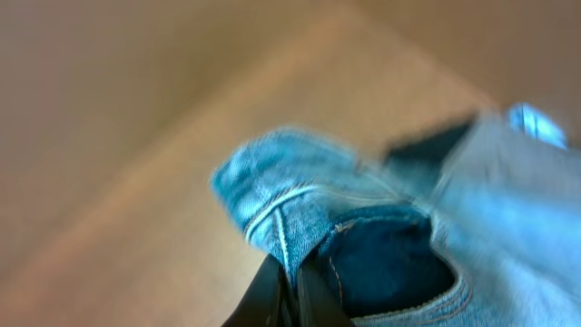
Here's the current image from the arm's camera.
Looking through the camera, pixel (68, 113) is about 387 mm away.
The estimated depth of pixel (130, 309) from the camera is 476 mm.
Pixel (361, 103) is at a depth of 516 mm.
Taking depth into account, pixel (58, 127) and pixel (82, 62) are 101 mm apart.
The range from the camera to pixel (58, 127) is 391 mm.
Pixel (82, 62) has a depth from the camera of 355 mm.
